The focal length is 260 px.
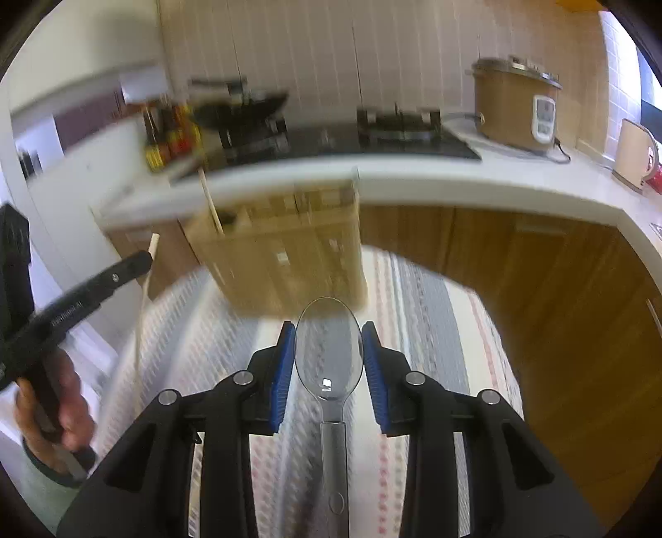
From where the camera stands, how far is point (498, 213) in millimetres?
380

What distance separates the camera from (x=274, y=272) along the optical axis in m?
0.270

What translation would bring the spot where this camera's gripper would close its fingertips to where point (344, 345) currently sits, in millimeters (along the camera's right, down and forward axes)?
(5, -1, -14)

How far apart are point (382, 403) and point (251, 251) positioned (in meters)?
0.211

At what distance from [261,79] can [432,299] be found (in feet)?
3.126

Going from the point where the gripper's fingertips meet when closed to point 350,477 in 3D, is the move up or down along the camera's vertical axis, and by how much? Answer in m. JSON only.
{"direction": "down", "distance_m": 0.156}

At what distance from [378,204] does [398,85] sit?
620 mm

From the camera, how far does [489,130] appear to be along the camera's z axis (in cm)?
51.0

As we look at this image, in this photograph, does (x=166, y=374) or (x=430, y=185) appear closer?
(x=166, y=374)

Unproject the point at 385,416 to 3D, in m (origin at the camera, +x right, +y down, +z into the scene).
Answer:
(0.017, 0.045, 0.068)

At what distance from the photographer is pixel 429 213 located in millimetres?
414

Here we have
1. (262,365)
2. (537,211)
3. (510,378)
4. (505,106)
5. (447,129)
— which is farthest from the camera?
(447,129)

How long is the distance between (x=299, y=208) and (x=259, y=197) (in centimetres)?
5.1

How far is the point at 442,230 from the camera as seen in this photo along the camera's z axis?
0.434m

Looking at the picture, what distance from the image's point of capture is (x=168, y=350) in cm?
31.2

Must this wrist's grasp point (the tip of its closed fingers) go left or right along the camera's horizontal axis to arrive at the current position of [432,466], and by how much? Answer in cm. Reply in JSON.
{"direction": "right", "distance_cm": 2.4}

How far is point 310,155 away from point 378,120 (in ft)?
0.818

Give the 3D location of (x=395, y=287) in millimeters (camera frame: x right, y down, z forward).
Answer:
(88, 24, 335)

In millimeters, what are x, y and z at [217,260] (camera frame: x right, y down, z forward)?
(-126, -10, 266)

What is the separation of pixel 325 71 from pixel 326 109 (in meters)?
0.152

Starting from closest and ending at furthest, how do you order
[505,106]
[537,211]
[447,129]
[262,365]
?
1. [262,365]
2. [537,211]
3. [505,106]
4. [447,129]

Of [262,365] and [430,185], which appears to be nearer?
[262,365]

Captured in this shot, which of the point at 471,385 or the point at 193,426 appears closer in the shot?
the point at 193,426

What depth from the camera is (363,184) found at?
384mm

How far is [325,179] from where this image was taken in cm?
38.3

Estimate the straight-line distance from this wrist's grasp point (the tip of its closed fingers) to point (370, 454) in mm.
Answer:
156

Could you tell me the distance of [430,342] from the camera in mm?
268
